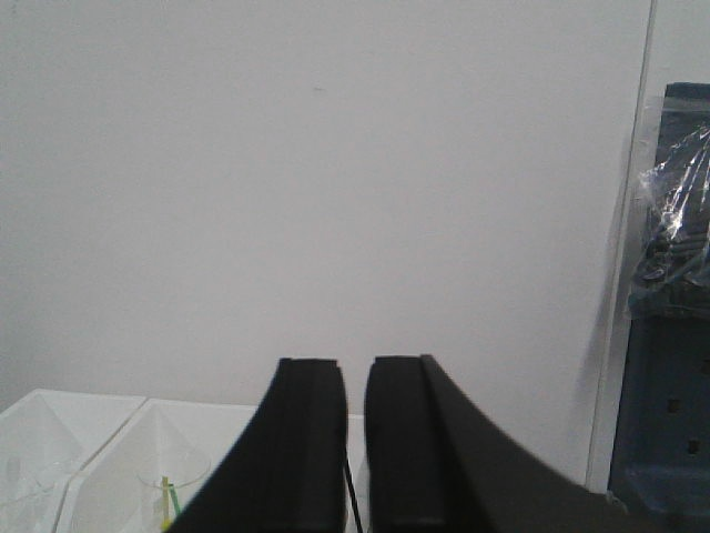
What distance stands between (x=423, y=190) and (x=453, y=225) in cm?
6.1

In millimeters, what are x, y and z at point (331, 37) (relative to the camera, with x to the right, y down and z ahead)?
(-28, -263, 689)

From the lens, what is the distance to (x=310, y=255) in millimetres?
745

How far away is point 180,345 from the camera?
78.3 cm

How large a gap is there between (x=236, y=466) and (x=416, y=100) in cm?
66.4

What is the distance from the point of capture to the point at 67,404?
740 millimetres

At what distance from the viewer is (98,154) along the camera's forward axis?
740 millimetres

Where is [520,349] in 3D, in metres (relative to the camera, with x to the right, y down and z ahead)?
(0.225, 0.135, 0.749)

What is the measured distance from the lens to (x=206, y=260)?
75.6 cm

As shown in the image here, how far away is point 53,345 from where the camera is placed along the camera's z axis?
797 mm

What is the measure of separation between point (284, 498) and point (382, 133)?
0.66 meters

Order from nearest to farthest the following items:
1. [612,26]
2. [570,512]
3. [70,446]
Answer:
1. [570,512]
2. [612,26]
3. [70,446]

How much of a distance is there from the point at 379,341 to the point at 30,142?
0.54m

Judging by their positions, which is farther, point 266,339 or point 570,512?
point 266,339

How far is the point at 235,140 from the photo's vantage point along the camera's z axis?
0.72 meters

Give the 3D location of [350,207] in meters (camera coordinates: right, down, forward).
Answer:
(-0.005, -0.056, 0.729)

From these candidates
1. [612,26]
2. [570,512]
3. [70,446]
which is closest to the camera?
[570,512]

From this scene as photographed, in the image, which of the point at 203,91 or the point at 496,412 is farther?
the point at 496,412

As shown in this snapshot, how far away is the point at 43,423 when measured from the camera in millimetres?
728

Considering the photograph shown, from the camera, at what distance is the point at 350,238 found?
737mm

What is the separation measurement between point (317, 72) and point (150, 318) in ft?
1.33

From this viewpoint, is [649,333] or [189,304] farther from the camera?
[189,304]

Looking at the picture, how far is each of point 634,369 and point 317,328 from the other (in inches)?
16.32
